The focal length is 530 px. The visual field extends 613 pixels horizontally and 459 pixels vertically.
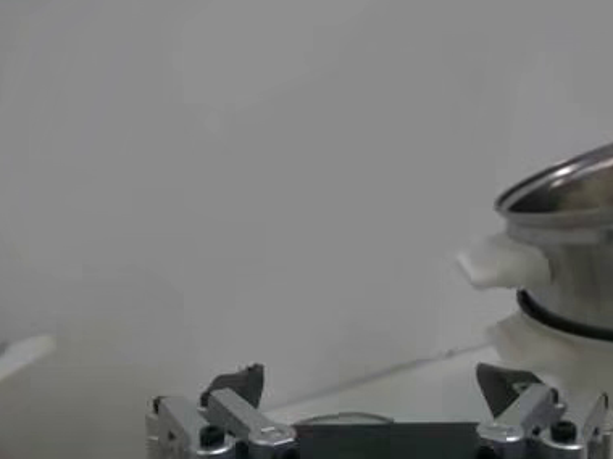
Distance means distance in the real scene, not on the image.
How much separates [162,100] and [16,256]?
296mm

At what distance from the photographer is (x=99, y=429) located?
0.766m

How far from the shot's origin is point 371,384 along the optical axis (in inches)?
26.92

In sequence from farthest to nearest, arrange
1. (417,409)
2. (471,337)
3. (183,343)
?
(183,343), (471,337), (417,409)

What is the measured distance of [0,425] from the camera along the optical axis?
78.4 centimetres

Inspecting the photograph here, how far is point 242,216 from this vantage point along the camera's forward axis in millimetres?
692

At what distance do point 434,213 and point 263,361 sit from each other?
0.302 m

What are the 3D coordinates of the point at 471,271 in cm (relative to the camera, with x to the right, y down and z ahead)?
(10.6, 2.7, 33.1)

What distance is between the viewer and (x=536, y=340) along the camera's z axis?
32.6 cm

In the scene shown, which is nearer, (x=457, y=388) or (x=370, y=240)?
(x=457, y=388)

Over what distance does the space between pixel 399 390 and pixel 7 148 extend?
23.37 inches

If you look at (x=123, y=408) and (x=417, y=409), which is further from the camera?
(x=123, y=408)

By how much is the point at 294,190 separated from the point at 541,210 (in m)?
0.333

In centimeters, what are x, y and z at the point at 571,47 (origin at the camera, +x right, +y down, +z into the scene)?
(31.2, -21.4, 60.8)

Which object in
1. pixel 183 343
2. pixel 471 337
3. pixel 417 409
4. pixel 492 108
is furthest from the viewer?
pixel 183 343

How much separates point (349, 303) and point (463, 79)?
313 mm

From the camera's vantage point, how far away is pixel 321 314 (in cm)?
69.9

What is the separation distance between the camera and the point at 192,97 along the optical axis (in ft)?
2.222

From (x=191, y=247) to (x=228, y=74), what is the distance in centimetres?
22.4

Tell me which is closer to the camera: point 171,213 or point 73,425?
point 171,213

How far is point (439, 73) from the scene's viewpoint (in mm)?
632

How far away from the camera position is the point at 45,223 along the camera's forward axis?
72.9 cm

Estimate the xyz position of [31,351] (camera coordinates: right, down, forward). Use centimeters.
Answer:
(-29.8, 13.4, 59.0)
